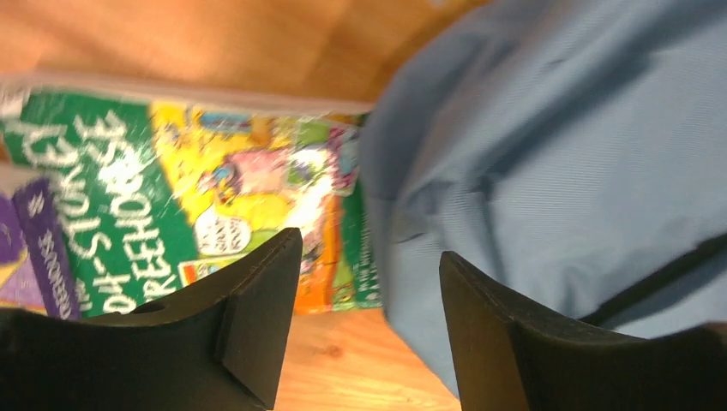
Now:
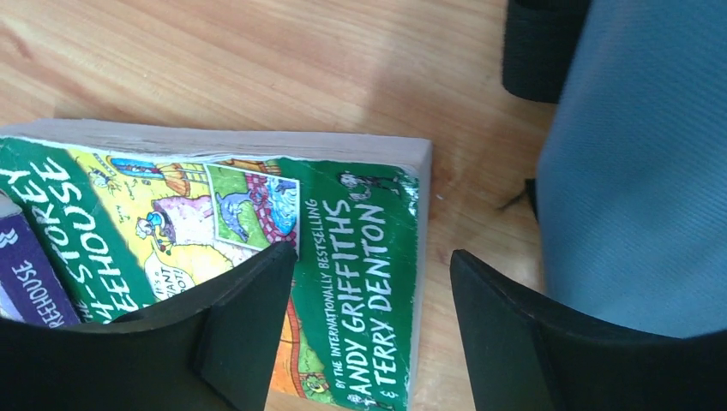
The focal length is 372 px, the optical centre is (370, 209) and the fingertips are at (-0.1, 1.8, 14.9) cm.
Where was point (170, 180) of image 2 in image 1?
[256, 133]
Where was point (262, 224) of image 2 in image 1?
[329, 168]
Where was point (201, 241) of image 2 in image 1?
[266, 190]
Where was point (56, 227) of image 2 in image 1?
[75, 194]
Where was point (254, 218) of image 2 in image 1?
[322, 164]
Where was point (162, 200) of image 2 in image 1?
[237, 153]
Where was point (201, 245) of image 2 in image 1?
[266, 193]
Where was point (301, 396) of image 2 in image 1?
[328, 310]
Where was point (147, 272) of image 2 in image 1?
[196, 228]
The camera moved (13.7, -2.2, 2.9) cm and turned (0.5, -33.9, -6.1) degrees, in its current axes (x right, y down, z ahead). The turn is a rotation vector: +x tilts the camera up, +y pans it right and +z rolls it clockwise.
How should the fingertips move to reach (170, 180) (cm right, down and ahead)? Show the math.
Match in image 1: (256, 133)
Lens distortion: small
Without the rotation = (256, 133) rotated by (-0.5, 33.9, 6.1) degrees = (491, 136)
Disparity in x = 491 - 170 = 321 px
Pixels from centre = 491 - 370 = 121 px
Depth = (focal length * move right - pixels from centre * move ahead) / disparity = (372 * 13.7 - 121 * 2.9) / 321 = (5096.4 - 350.9) / 321 = 4745.5 / 321 = 14.8 cm
Right of the camera = (x - centre x) * depth / focal length = (170 - 370) * 14.8 / 372 = -8.0 cm
Down from the camera = (y - centre y) * depth / focal length = (180 - 209) * 14.8 / 372 = -1.2 cm
From the fingertips = (right, down, depth) - fingertips = (-8.0, -1.2, 14.8) - (-0.1, 1.8, 14.9) = (-7.9, -3.0, -0.1) cm
Between the fingers? no
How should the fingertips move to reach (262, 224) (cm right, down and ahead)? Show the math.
Match in image 1: (329, 168)
Lens distortion: small
Without the rotation = (329, 168) rotated by (-0.5, 33.9, 6.1) degrees = (569, 175)
Disparity in x = 569 - 262 = 307 px
Pixels from centre = 569 - 370 = 199 px
Depth = (focal length * move right - pixels from centre * move ahead) / disparity = (372 * 13.7 - 199 * 2.9) / 307 = (5096.4 - 577.1) / 307 = 4519.3 / 307 = 14.7 cm
Right of the camera = (x - centre x) * depth / focal length = (262 - 370) * 14.7 / 372 = -4.3 cm
Down from the camera = (y - centre y) * depth / focal length = (224 - 209) * 14.7 / 372 = 0.6 cm
From the fingertips = (right, down, depth) - fingertips = (-4.3, 0.6, 14.7) - (-0.1, 1.8, 14.9) = (-4.2, -1.2, -0.2) cm
Between the fingers? maybe
